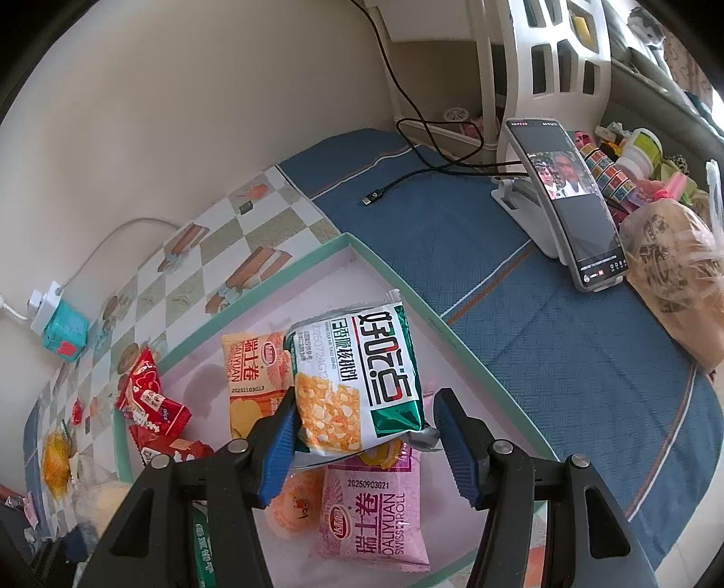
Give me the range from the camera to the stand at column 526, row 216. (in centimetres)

About 22.9 centimetres from the camera.

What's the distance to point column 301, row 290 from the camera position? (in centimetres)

Depth: 23.3 centimetres.

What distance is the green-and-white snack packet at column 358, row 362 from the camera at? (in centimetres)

The green-and-white snack packet at column 358, row 362 sits about 11.0 centimetres away.

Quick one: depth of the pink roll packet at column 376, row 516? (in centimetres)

10.7 centimetres, roughly.

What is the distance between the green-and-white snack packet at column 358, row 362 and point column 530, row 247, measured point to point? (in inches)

I get 8.0 inches.

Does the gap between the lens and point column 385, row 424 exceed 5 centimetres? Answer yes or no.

yes

